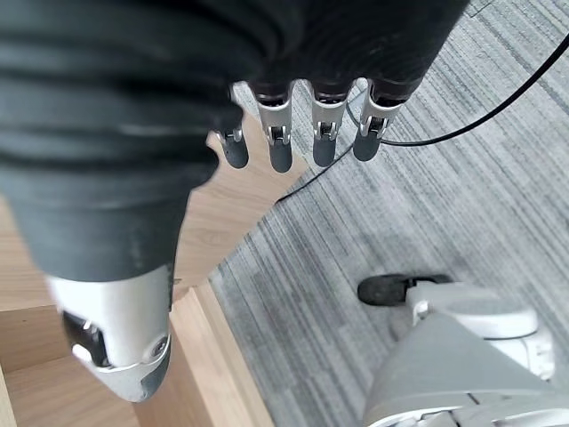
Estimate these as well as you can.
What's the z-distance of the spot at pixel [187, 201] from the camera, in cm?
6.6 centimeters

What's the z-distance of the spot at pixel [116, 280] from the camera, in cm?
6.5 centimeters

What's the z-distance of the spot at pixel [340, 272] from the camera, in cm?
63.7 centimeters

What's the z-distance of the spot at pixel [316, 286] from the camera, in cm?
65.6 centimeters

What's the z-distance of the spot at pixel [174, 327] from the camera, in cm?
73.6 centimeters

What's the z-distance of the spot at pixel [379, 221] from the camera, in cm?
60.9 centimeters

